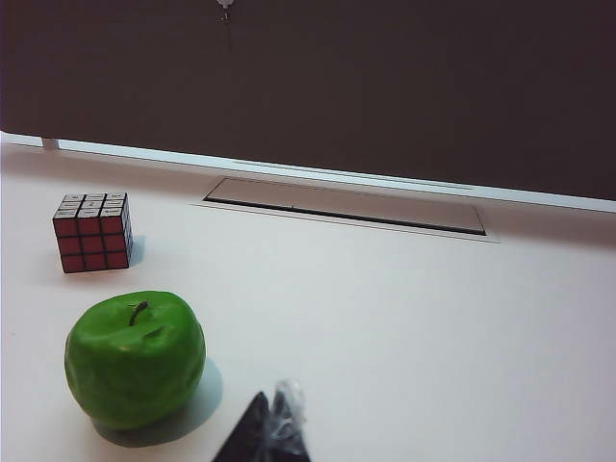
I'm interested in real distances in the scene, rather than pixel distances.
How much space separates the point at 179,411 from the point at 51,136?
0.614 metres

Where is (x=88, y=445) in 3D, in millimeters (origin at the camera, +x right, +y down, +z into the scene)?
(-133, 127, 259)

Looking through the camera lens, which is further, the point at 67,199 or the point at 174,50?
the point at 174,50

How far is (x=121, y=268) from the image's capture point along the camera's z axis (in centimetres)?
42.9

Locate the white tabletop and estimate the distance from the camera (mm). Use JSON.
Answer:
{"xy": [404, 326], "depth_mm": 378}

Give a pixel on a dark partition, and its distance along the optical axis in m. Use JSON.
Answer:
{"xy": [338, 87], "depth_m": 0.611}

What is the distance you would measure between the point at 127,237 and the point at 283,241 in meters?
0.164

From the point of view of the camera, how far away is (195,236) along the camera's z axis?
49.8cm

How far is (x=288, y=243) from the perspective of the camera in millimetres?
498

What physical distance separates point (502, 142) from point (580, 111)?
101 mm

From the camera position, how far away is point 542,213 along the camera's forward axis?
2.059 feet

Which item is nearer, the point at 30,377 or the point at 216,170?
the point at 30,377

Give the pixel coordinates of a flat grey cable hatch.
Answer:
[346,206]

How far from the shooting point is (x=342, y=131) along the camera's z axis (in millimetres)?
640

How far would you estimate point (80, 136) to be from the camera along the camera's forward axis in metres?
0.710

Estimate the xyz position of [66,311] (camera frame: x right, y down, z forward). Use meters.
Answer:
(-0.206, 0.068, 0.367)

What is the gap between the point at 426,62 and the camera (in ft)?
1.899

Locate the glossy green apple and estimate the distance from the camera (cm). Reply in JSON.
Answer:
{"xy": [135, 358], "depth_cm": 23.9}

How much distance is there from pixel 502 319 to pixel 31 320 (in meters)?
0.402

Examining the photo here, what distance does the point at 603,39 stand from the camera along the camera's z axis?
1.754 ft

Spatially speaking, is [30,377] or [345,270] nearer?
[30,377]
